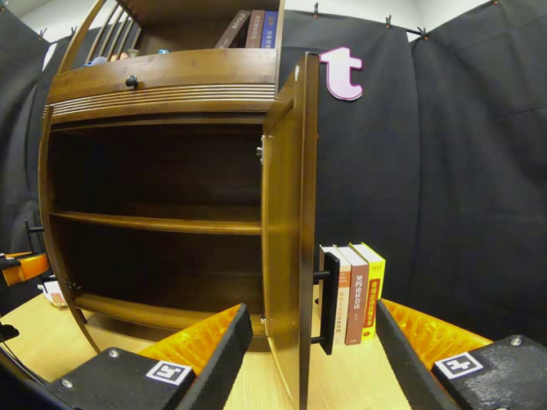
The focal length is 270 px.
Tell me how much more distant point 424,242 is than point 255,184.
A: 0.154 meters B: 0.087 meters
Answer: A
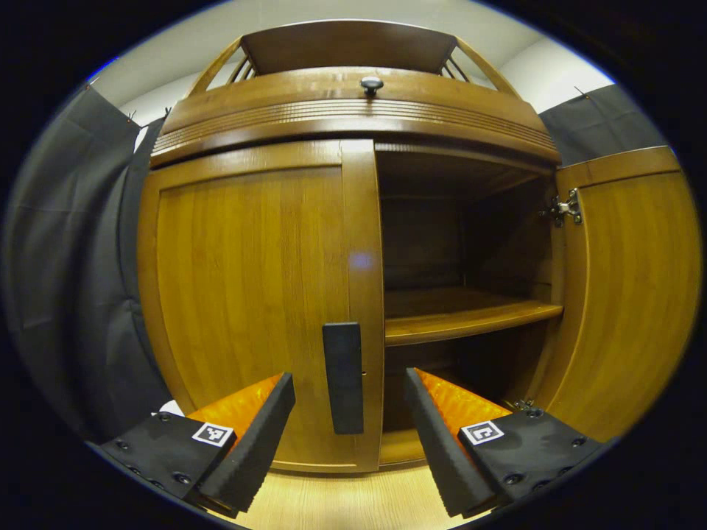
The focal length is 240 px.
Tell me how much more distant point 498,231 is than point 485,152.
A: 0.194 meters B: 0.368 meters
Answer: A
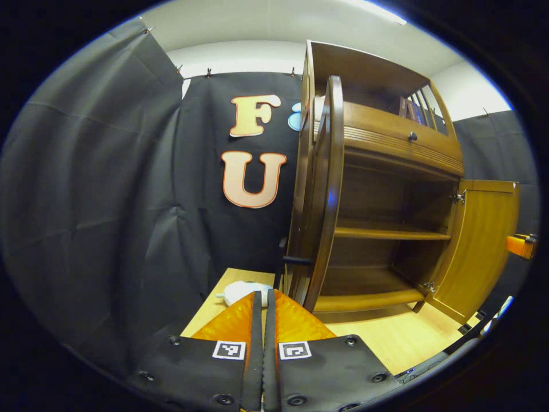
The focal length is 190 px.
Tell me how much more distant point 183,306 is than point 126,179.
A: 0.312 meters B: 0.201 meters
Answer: A
